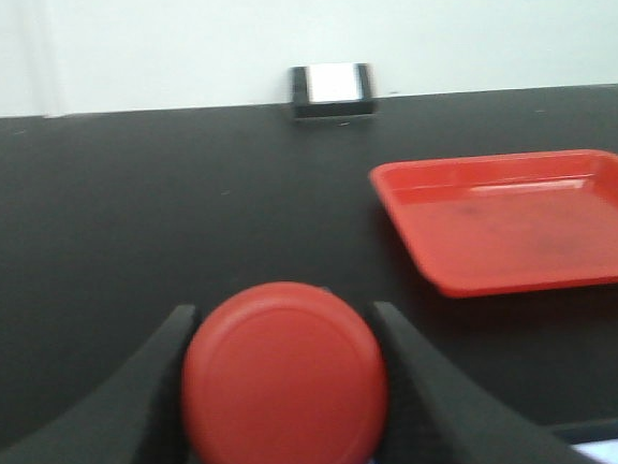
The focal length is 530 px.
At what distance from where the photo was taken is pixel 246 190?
2.329 ft

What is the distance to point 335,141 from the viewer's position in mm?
848

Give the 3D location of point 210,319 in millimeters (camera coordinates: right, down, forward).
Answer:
(-20, 18, 106)

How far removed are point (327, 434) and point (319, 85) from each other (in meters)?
0.898

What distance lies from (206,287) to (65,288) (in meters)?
0.144

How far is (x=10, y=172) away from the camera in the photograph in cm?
76.5

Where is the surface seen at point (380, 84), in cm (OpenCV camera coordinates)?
(13.8, -28.6, 101.9)

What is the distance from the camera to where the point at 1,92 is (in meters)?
0.942

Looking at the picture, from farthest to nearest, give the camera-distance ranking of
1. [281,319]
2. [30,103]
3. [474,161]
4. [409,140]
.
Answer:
[30,103]
[409,140]
[474,161]
[281,319]

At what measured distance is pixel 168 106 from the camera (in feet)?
3.253

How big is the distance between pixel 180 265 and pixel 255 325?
48.2 cm

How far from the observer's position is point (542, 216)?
25.23 inches

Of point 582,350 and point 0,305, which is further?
point 0,305

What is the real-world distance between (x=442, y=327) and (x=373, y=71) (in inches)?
25.58

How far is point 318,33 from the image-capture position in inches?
37.55

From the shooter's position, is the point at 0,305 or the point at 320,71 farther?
the point at 320,71

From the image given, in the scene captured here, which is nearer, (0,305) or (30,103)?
(0,305)

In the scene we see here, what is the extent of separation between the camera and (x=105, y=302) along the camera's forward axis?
51.5 cm

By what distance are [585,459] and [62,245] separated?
62.2cm

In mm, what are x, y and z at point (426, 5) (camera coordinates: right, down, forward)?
(211, -407, 950)

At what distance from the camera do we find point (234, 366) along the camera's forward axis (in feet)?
0.323

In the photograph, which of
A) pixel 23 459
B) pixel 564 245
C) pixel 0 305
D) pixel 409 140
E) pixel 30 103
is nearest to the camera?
pixel 23 459

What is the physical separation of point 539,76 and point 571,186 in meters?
0.436
